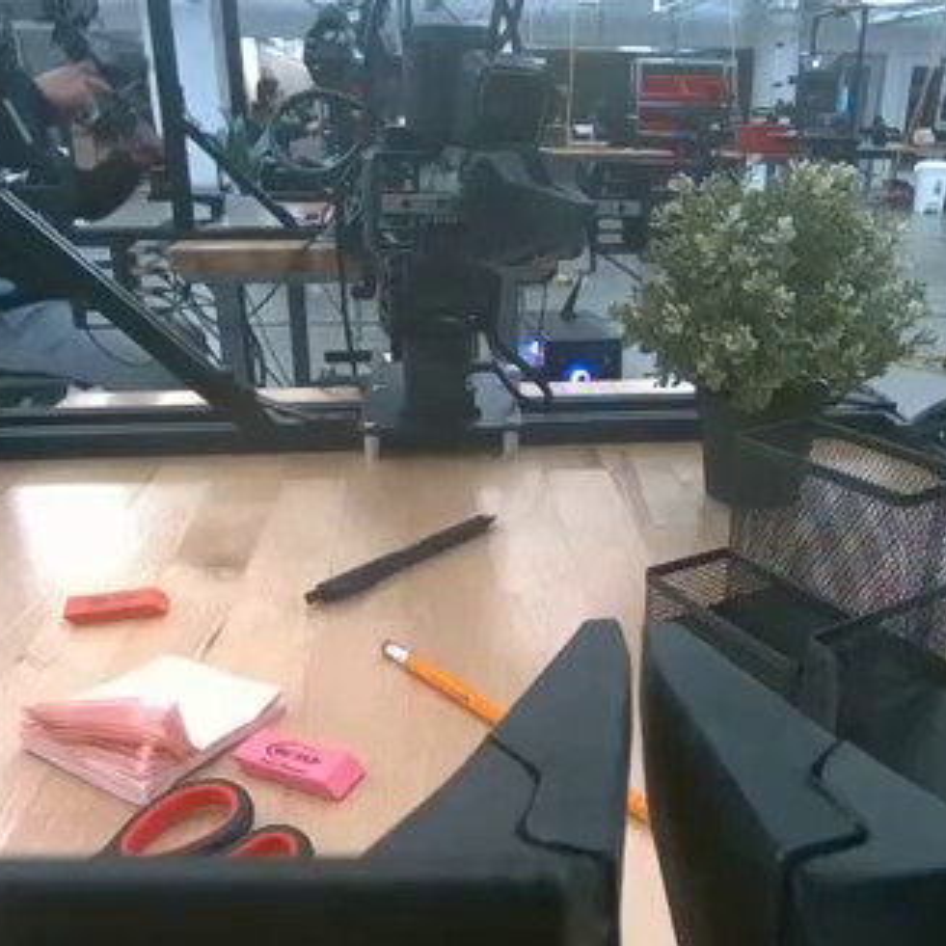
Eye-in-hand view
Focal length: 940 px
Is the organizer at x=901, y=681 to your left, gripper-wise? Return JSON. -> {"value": false}
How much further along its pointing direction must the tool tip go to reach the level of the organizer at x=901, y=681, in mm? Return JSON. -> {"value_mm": 262}
